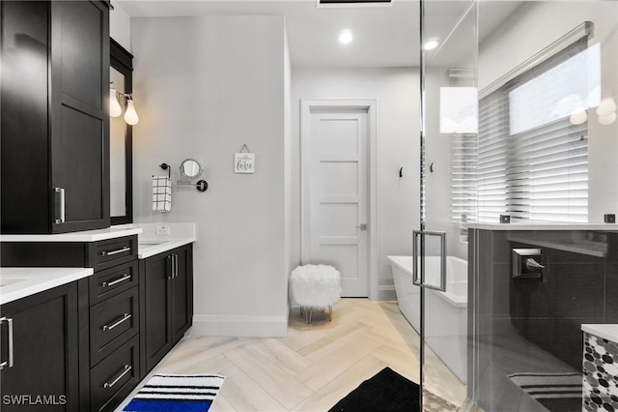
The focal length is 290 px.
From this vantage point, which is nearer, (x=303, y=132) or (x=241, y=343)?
(x=241, y=343)

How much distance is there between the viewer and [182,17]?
2.57 meters

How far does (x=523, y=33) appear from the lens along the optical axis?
55.2 inches

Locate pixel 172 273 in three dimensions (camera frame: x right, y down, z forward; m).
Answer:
(-1.05, 0.51, 2.24)

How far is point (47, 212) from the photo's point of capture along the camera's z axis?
145 centimetres

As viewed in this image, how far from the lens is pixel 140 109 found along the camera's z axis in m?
2.62

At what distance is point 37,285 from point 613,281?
7.70ft

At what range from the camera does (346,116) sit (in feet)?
11.7

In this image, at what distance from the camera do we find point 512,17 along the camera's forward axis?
1.42 m

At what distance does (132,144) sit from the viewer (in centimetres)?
261

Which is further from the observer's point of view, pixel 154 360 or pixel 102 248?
pixel 154 360

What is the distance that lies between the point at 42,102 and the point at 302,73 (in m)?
2.64

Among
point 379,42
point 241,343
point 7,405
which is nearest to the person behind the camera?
point 7,405

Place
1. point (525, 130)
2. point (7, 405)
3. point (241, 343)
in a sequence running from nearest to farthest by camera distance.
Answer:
point (7, 405), point (525, 130), point (241, 343)

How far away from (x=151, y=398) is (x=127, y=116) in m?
2.12

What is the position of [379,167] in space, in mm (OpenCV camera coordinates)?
(841, -458, 3500)

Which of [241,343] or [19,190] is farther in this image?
[241,343]

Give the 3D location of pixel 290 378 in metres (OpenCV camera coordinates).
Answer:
(-0.13, 1.16, 1.96)

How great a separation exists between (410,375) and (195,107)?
273 centimetres

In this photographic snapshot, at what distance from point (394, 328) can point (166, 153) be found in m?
2.65

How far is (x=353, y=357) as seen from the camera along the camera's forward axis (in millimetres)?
2242

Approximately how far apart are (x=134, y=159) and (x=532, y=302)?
3032mm

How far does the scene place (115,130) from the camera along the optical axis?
246 centimetres
